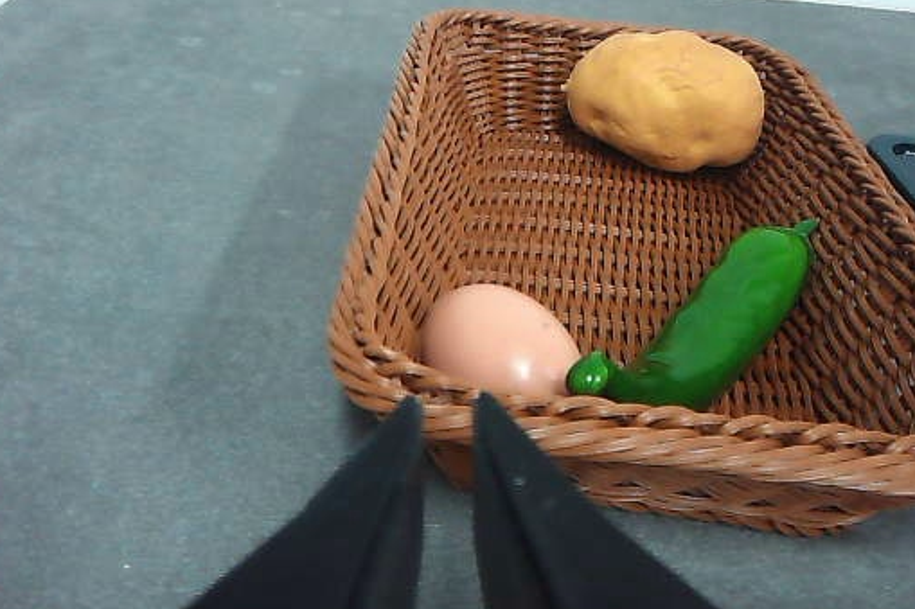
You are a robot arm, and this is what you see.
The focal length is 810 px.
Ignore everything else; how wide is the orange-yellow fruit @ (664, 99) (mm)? Somewhere near 91 mm.
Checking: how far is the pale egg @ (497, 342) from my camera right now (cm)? Roughly 24.2 cm.
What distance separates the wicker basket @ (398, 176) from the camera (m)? 0.289 m from the camera.
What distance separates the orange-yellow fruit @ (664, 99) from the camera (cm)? Roughly 37.4 cm from the viewpoint.
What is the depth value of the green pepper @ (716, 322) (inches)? It's about 10.8 in away.
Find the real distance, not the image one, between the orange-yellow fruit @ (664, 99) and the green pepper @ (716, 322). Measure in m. Best guess: 0.135 m.
